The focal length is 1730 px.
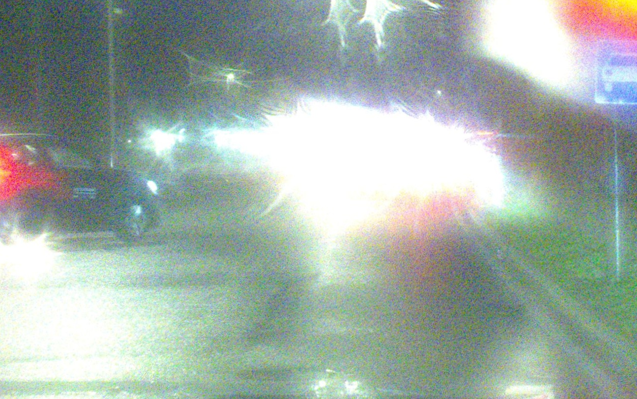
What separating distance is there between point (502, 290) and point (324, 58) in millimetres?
61315

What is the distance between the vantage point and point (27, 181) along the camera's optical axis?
23.5 meters

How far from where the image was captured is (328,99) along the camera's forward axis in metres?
77.3

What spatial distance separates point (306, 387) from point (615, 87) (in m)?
6.70

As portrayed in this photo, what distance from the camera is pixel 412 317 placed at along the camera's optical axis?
590 inches

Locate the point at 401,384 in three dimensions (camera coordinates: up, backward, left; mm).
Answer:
(-1135, -10713, -515)

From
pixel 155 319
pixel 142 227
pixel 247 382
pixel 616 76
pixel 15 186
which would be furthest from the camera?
pixel 142 227

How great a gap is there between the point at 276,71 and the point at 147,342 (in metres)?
64.4

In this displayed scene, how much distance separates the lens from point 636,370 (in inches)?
459

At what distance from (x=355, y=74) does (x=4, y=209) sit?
5470cm

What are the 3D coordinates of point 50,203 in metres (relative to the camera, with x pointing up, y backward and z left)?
(-0.05, -23.76, 3.66)

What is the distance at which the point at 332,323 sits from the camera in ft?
47.2

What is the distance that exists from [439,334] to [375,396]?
3208 millimetres

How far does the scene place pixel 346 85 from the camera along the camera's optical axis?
253 feet

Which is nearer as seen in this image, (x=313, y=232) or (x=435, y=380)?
(x=435, y=380)

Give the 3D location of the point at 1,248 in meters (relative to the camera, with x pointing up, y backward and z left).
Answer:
(-0.63, -22.92, 4.17)

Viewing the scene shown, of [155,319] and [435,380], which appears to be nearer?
[435,380]

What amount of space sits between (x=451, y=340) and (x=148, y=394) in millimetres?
3708

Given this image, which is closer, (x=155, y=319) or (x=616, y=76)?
(x=155, y=319)

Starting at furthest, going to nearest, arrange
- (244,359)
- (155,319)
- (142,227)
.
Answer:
1. (142,227)
2. (155,319)
3. (244,359)

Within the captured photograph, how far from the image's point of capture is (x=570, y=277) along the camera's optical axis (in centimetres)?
1616

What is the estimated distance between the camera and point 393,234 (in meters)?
77.2

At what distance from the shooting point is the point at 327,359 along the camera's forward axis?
1199 centimetres
